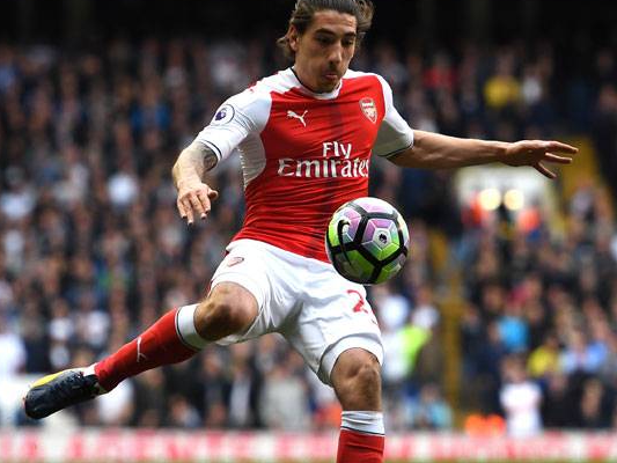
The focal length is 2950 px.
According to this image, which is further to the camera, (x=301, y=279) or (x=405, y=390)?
(x=405, y=390)

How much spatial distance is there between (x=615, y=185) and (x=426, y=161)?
28732 millimetres

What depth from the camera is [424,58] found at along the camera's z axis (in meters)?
48.7

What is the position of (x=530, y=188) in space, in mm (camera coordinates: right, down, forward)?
(3554, -694, 47167)

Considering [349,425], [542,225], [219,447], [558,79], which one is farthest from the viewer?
[558,79]

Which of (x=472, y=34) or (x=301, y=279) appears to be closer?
(x=301, y=279)

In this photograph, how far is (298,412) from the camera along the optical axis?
1318 inches

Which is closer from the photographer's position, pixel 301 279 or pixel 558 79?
pixel 301 279

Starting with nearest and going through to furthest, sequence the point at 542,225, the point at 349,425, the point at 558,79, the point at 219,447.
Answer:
the point at 349,425
the point at 219,447
the point at 542,225
the point at 558,79

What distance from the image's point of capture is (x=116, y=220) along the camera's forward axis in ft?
126

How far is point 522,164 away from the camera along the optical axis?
16.3 metres

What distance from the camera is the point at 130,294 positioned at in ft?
118

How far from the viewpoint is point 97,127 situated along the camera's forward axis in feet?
137

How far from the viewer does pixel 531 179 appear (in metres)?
47.8

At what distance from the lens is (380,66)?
1815 inches

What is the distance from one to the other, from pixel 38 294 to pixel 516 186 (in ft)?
42.8

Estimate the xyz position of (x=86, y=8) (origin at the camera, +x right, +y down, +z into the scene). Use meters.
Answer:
(-3.80, -3.81, 50.36)

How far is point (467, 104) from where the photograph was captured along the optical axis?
4451 centimetres

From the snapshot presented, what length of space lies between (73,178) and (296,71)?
24.8 meters

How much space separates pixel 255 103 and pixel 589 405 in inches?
780

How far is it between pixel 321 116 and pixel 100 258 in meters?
22.3

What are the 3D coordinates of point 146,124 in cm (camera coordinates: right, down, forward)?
(-233, -154, 4246)

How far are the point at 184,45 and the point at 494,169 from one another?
212 inches
